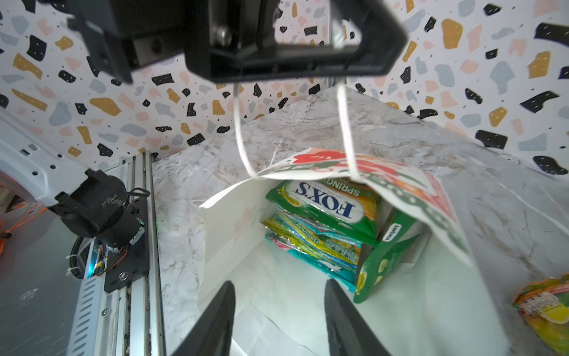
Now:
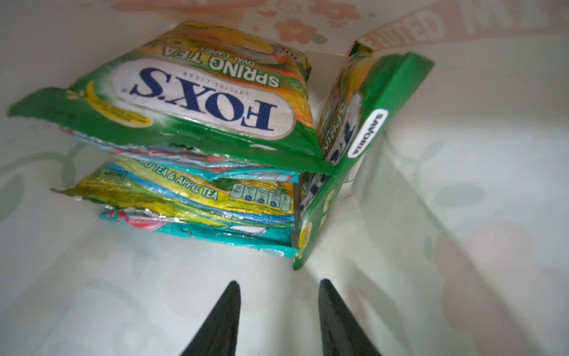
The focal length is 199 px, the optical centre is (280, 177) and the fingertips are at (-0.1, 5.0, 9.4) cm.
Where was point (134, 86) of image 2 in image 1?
[297, 189]
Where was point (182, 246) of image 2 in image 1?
[295, 263]
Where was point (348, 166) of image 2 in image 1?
[385, 245]
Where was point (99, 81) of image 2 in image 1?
[286, 186]
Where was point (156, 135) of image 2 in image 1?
[301, 211]
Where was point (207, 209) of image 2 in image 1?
[312, 247]
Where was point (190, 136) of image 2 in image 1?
[314, 214]
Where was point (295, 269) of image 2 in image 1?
[355, 302]
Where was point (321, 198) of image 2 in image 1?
[372, 260]
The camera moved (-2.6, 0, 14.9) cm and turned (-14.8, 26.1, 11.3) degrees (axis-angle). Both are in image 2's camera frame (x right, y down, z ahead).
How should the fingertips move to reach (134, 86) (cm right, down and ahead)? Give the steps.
In image 1: (297, 189)
Lens distortion: small
With the camera's turn undone = (297, 189) rotated by (14.8, -26.1, -11.3) degrees = (199, 141)
Parallax in x = 199 - 134 = 65 px
Pixels from centre = 199 - 280 = -81 px
Depth = (focal length * move right - pixels from centre * move ahead) / parallax = (199 * (-2.6) - (-81) * 14.9) / 65 = (-517.4 - (-1206.9)) / 65 = 689.5 / 65 = 10.6 cm
Right of the camera: about -7.8 cm
Down from the camera: about -4.6 cm
Offset = (right, down, depth) - fingertips = (-7.8, -4.6, 10.6) - (-0.1, 5.0, 9.4) = (-7.7, -9.6, 1.2) cm
If I closed now, would that point be between the fingertips? no
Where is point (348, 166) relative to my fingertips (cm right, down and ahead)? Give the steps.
In image 1: (385, 245)
Lens distortion: small
With the camera's turn undone = (385, 245) rotated by (14.8, -26.1, -11.3) degrees = (289, 176)
Parallax in x = 289 - 348 = -59 px
Pixels from centre = 289 - 280 = 9 px
Depth = (focal length * move right - pixels from centre * move ahead) / parallax = (199 * (-2.6) - 9 * 14.9) / (-59) = (-517.4 - 134.1) / (-59) = -651.5 / (-59) = 11.0 cm
Right of the camera = (x - centre x) * depth / focal length = (348 - 280) * 11.0 / 199 = 3.8 cm
Down from the camera = (y - centre y) * depth / focal length = (166 - 177) * 11.0 / 199 = -0.6 cm
Offset = (right, down, depth) - fingertips = (3.8, -0.6, 11.0) - (-0.1, 5.0, 9.4) = (3.9, -5.6, 1.6) cm
If I closed now, would that point be between the fingertips? no
